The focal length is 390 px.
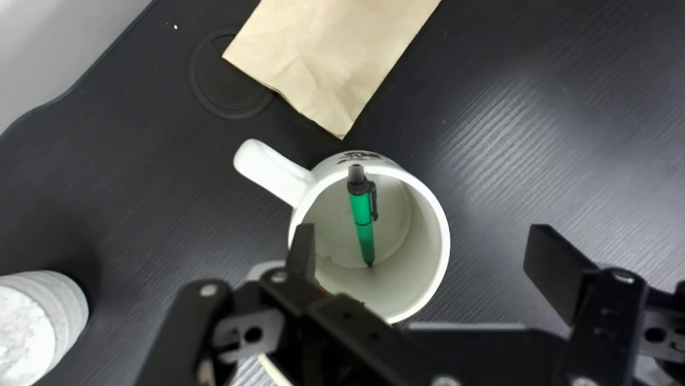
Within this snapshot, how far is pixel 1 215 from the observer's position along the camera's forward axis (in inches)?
11.79

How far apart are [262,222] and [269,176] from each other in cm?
10.4

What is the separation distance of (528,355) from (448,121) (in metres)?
0.243

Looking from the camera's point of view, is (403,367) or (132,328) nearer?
(403,367)

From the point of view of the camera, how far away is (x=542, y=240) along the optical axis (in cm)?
14.6

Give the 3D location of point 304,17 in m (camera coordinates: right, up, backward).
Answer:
(-0.030, 0.128, -0.286)

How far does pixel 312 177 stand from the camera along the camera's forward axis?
24.2cm

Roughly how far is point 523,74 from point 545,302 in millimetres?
191

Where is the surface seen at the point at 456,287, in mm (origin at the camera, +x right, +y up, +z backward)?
(93, -77, -328)

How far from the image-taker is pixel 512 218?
322 mm

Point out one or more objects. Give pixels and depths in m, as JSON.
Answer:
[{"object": "green pen", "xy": [364, 225], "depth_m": 0.233}]

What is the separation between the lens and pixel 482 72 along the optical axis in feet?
1.001

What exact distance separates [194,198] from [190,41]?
11.7 cm

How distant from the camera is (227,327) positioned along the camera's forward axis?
0.345 feet

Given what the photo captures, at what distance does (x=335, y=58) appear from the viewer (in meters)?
0.292

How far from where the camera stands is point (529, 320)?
1.103 feet
